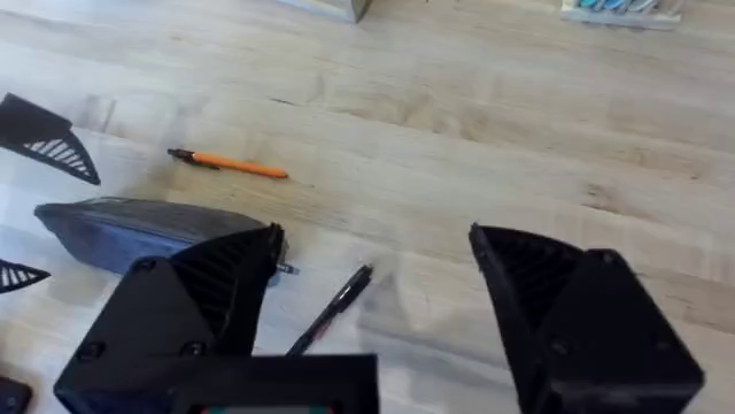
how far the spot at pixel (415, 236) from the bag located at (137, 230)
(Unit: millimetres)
Looks like 266 mm.
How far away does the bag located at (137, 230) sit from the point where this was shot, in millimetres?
Close to 372 mm.
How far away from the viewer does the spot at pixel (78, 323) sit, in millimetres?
Maybe 462 mm.
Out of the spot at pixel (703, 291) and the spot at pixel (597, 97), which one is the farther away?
The spot at pixel (597, 97) is farther.
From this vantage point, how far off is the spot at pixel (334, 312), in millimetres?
It's 432 mm away.
